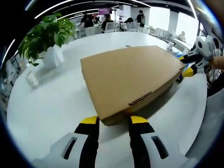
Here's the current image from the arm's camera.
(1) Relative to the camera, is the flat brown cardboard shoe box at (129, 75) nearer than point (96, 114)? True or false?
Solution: True.
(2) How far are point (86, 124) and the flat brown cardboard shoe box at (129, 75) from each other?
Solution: From point (86, 124) to the flat brown cardboard shoe box at (129, 75) it is 9.8 centimeters.
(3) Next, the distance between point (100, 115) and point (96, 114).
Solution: Going straight from point (100, 115) to point (96, 114) covers 10.3 centimeters.
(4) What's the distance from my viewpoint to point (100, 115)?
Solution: Along the camera's viewing axis, point (100, 115) is 7.9 centimeters out.
